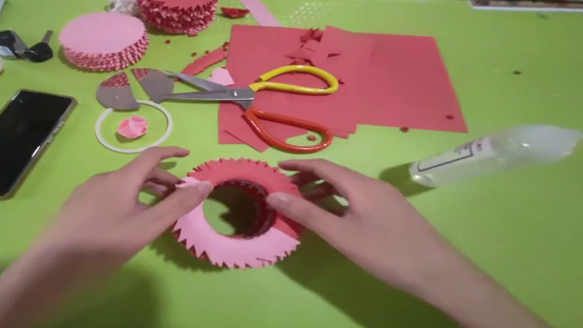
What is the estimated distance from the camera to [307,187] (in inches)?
12.59

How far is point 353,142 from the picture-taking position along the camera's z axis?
0.38 metres

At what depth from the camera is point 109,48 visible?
29.4 centimetres

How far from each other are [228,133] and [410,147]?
21.1cm

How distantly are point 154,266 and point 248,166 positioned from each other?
0.15m

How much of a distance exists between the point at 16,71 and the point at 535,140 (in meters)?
0.54

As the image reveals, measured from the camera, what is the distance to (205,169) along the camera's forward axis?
232 mm

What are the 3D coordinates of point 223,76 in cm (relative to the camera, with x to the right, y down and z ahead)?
(-8.5, -15.0, 36.0)

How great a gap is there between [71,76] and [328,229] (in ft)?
1.23

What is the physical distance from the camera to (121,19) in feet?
1.02

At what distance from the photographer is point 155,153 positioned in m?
0.23

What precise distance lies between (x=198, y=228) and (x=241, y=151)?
141 mm

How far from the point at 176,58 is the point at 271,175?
26.4 centimetres

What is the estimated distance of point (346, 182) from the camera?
0.854 ft

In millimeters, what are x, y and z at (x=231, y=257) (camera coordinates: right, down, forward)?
(-44, 89, 222)

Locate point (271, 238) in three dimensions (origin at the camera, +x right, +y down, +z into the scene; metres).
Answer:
(-0.017, 0.073, 0.237)

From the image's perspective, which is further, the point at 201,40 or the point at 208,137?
the point at 201,40

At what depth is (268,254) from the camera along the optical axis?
0.770 ft

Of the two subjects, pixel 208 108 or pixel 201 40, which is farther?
pixel 201 40

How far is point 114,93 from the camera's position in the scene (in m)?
0.31
